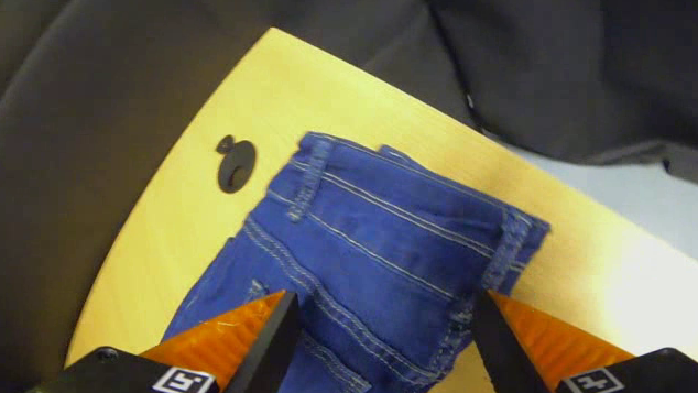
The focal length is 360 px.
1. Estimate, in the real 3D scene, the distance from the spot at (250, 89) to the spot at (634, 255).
Around 35.4 cm.
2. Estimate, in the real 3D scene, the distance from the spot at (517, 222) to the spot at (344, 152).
Around 10.2 cm.
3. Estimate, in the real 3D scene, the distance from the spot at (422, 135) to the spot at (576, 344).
Around 16.5 cm.
